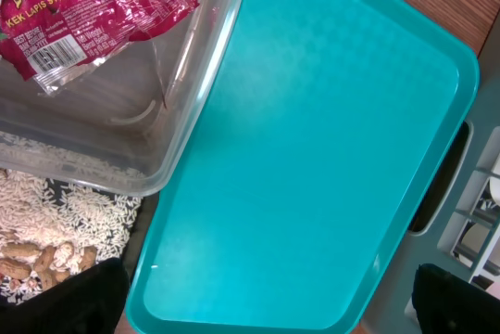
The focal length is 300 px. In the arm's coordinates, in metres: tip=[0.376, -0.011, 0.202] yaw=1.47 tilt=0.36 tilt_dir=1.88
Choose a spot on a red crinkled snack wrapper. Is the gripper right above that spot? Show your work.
Red crinkled snack wrapper: pixel (49, 33)
Where the gripper would land: (198, 137)
Error right in the image ≈ -0.095 m
Error up in the image ≈ 0.083 m
Image right, in the arm's axes = (cos(yaw), sin(yaw)) = (cos(1.47), sin(1.47)) = (0.101, 0.995)
Image up, in the arm's axes = (-sin(yaw), cos(yaw)) = (-0.995, 0.101)
Move = error right · image right + error up · image up = -0.095 · (0.101, 0.995) + 0.083 · (-0.995, 0.101) = (-0.092, -0.086) m
Target = tip + move = (0.376, -0.011) + (-0.092, -0.086) = (0.284, -0.097) m
Distance to move = √((-0.092)² + (-0.086)²) = 0.126 m
Lined up (within 0.02 m)? 0.126 ≥ 0.02, so no
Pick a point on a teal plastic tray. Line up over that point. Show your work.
Teal plastic tray: pixel (343, 92)
Where the gripper would land: (198, 137)
Error right in the image ≈ 0.150 m
Error up in the image ≈ 0.039 m
Image right, in the arm's axes = (cos(yaw), sin(yaw)) = (cos(1.47), sin(1.47)) = (0.101, 0.995)
Image up, in the arm's axes = (-sin(yaw), cos(yaw)) = (-0.995, 0.101)
Move = error right · image right + error up · image up = 0.150 · (0.101, 0.995) + 0.039 · (-0.995, 0.101) = (-0.024, 0.153) m
Target = tip + move = (0.376, -0.011) + (-0.024, 0.153) = (0.352, 0.142) m
Distance to move = √((-0.024)² + 0.153²) = 0.155 m
Already lined up (within 0.02 m)? 0.155 ≥ 0.02, so no
